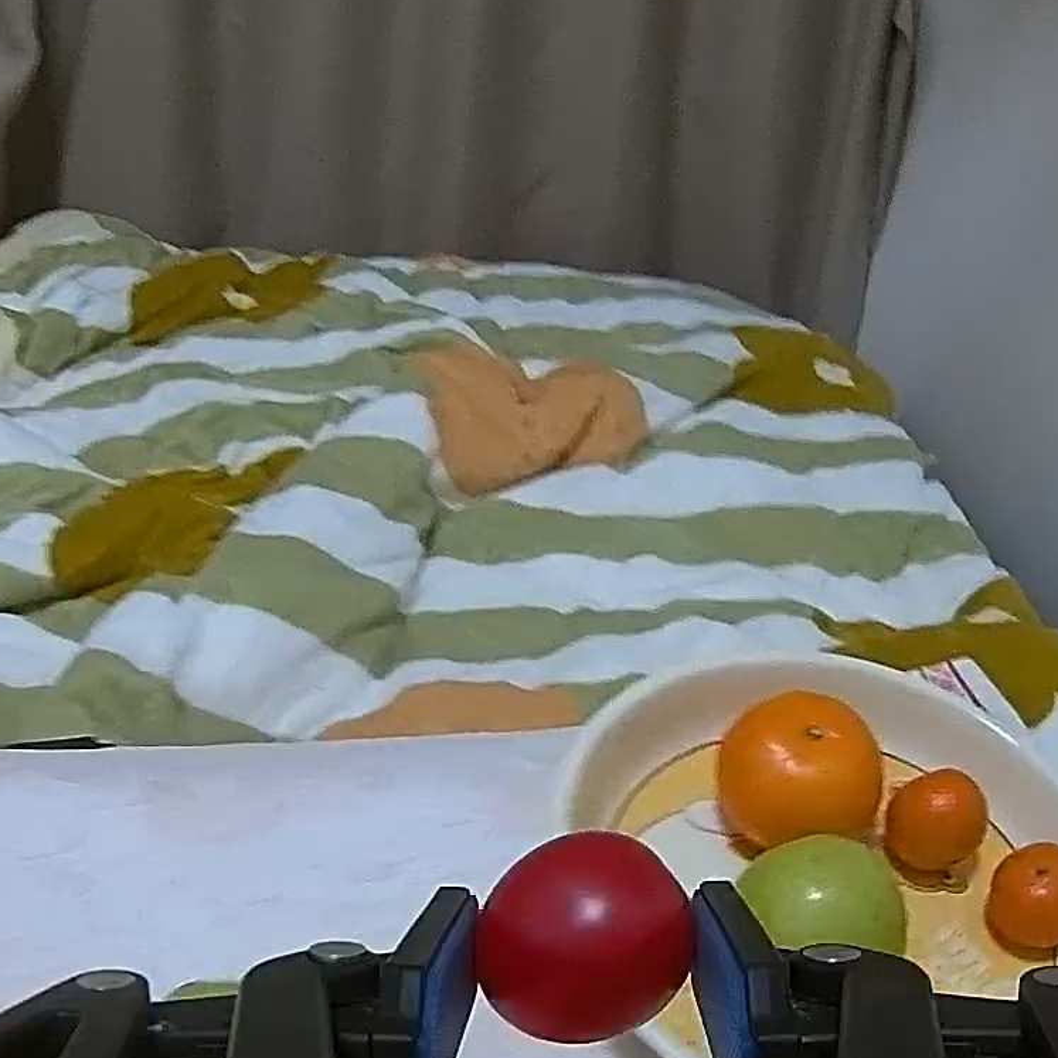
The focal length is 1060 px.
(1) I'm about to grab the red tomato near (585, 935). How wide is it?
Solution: ~3.1 cm.
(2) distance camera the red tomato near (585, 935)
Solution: ~13.9 cm.
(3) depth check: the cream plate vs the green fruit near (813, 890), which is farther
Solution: The cream plate.
